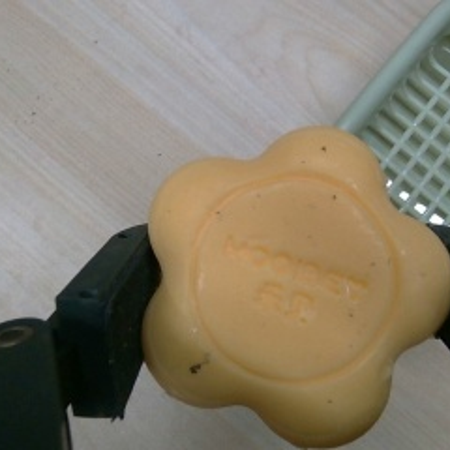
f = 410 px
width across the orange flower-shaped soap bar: 59 mm.
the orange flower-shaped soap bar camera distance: 73 mm.
